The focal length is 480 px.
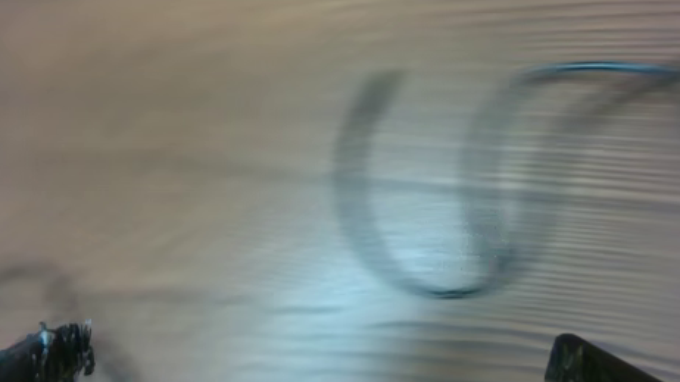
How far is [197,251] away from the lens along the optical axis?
33.6 cm

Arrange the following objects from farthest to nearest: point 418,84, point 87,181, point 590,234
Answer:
point 87,181, point 418,84, point 590,234

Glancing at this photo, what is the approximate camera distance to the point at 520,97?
0.318 metres

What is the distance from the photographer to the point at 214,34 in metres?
0.371

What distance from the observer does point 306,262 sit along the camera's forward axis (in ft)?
1.053

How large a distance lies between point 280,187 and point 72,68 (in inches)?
8.56

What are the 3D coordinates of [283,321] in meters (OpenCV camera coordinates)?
(-0.038, 0.086, 0.316)

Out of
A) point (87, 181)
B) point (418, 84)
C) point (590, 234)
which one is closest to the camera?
point (590, 234)

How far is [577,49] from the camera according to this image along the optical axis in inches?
12.50

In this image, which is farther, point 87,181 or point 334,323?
point 87,181

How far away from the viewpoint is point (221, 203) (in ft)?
1.118

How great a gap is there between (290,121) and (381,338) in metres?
0.162

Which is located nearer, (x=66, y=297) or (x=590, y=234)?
(x=590, y=234)

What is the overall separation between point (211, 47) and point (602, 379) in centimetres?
35.3

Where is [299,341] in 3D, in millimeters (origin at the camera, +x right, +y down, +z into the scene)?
(-27, 98, 312)

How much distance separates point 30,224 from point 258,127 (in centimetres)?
20.2

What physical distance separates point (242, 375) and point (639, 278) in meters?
0.250

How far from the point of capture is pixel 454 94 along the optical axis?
0.326 m

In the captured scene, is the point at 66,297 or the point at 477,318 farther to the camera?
the point at 66,297

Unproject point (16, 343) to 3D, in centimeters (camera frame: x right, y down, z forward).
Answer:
(-24.5, 11.5, 34.9)

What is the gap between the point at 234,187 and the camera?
341 mm

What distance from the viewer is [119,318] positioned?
0.337 m

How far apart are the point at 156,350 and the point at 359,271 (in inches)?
6.02
